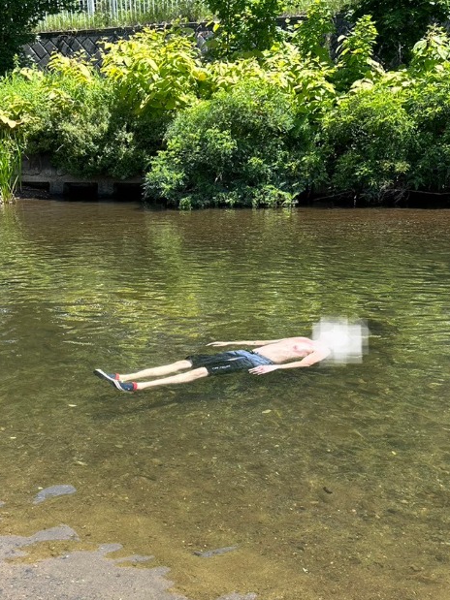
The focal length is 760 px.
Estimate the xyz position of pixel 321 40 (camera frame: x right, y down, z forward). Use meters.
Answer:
(2.05, -5.57, 17.25)

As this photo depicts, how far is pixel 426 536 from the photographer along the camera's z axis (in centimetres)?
319

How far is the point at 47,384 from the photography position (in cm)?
491

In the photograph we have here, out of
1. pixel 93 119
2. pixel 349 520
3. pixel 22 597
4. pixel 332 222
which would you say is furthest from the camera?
pixel 93 119

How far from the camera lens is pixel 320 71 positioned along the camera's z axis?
49.5 feet

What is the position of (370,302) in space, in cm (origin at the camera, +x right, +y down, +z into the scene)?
(132, 4, 706)

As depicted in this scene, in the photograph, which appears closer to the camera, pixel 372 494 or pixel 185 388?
pixel 372 494

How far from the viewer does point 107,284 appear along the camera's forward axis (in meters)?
7.99

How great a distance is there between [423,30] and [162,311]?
43.4 ft

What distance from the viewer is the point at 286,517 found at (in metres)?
3.32

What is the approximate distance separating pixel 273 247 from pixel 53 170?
787cm

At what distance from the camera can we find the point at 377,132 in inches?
532

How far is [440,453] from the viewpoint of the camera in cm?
399

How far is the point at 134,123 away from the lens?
598 inches

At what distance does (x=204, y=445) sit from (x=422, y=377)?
5.90ft

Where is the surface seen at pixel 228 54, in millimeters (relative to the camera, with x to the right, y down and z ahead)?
(46, -5473, 17753)

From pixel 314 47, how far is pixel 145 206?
540cm

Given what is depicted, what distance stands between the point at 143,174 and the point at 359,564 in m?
13.0

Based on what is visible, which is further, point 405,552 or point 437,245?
point 437,245

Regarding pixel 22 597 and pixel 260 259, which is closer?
pixel 22 597

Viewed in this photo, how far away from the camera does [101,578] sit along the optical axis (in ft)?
9.30

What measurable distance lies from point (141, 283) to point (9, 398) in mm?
3533

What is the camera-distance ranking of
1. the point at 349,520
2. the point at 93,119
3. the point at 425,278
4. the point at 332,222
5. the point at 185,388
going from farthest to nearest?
the point at 93,119 > the point at 332,222 > the point at 425,278 > the point at 185,388 > the point at 349,520
